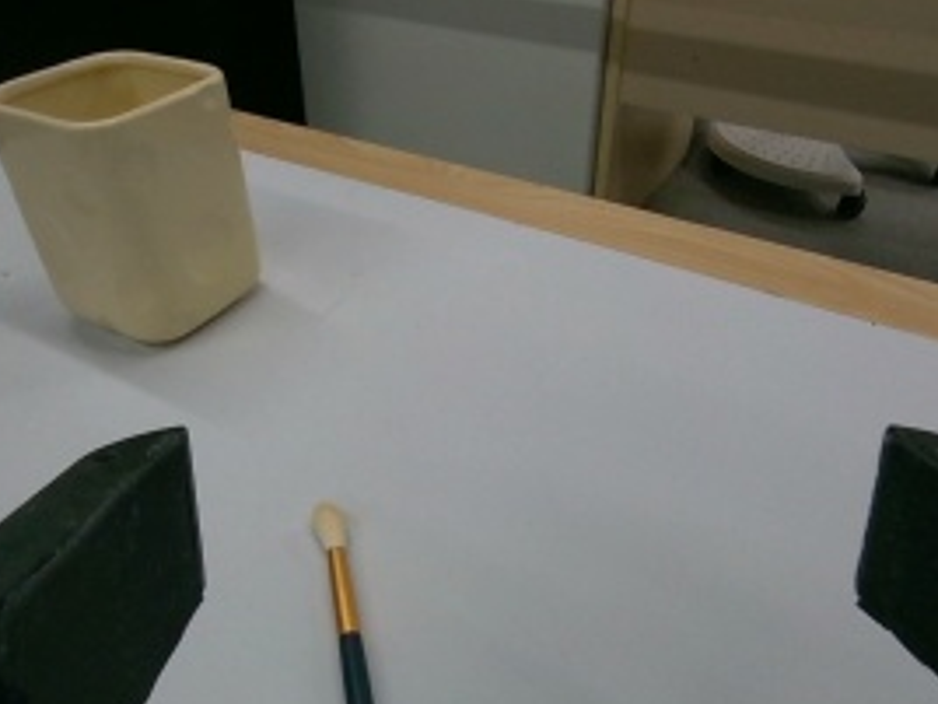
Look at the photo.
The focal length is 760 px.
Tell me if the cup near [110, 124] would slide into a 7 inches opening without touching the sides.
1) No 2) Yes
2)
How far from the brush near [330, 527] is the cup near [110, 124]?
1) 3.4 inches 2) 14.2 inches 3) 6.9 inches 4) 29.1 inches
3)
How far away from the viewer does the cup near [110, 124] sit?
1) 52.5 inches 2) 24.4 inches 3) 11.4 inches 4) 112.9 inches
3)
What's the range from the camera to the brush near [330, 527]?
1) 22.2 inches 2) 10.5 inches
2)
